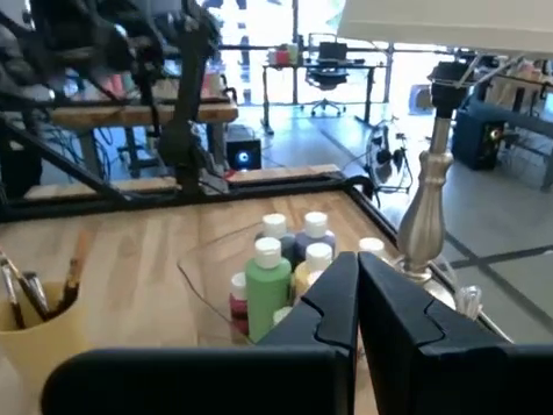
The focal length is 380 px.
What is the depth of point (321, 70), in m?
3.982
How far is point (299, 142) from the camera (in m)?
3.740
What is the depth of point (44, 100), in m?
1.555
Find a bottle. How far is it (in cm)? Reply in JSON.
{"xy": [268, 267], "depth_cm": 39.2}
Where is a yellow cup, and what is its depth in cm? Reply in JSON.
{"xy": [42, 344], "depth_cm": 36.9}
